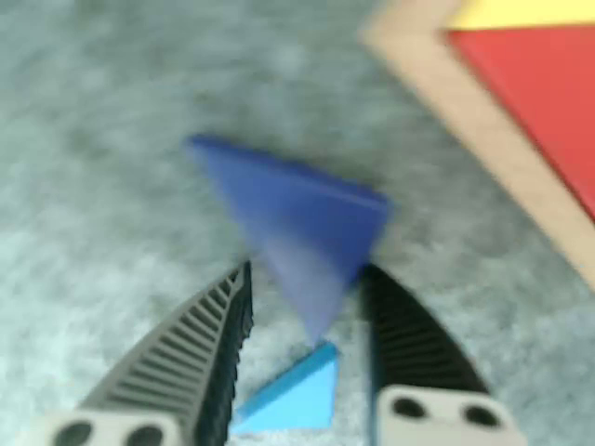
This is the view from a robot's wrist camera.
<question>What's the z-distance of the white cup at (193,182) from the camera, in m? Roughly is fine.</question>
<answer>No white cup in view, so I can't say.</answer>
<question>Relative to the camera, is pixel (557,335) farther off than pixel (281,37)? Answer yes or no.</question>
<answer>yes</answer>
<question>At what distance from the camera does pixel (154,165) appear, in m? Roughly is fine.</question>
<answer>The estimated depth of pixel (154,165) from the camera is 0.10 meters.</answer>
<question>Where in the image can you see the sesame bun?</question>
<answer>This image doesn't seem to have a sesame bun in it.</answer>
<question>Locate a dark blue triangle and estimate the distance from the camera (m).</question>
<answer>(298,210), 0.10 meters</answer>
